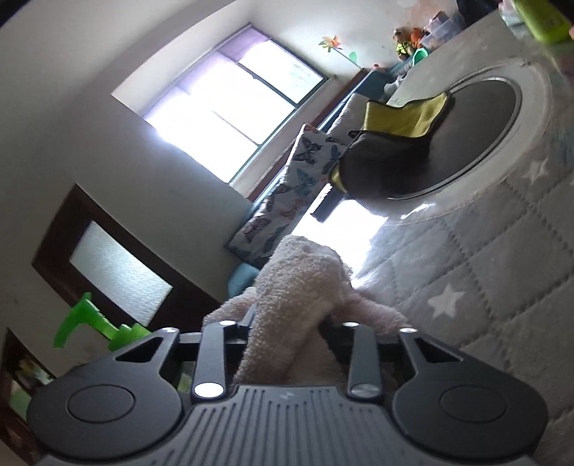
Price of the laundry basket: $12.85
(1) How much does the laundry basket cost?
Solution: The laundry basket costs $12.85.
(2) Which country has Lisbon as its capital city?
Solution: Portugal
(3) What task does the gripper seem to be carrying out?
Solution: Picking up a cloth
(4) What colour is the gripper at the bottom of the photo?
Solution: The gripper is black.
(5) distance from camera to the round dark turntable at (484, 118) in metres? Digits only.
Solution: 0.198
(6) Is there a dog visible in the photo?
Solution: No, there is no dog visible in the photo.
